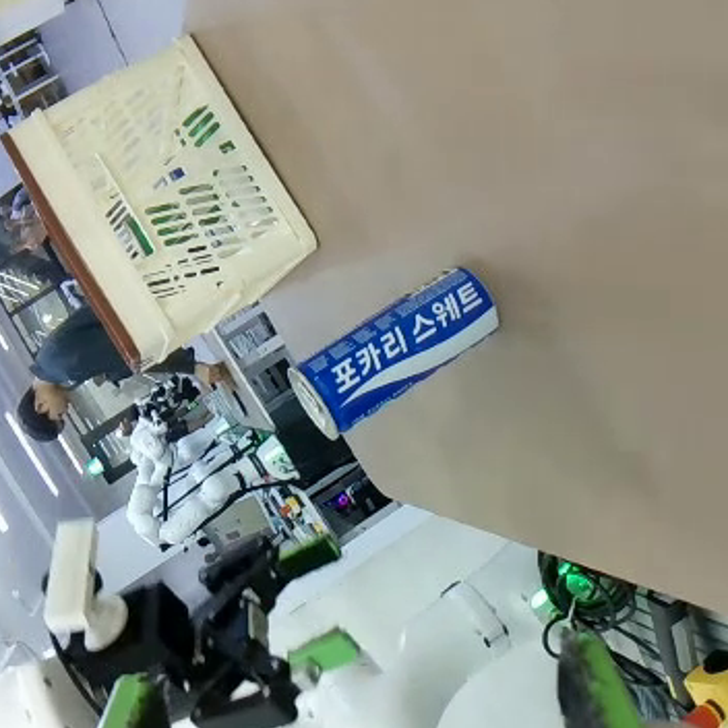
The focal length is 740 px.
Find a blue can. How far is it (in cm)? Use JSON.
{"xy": [439, 321], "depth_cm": 45.8}
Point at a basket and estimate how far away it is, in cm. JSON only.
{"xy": [168, 211], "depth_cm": 63.3}
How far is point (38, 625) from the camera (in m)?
4.979
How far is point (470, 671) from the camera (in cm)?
94.4
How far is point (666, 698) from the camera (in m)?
0.910
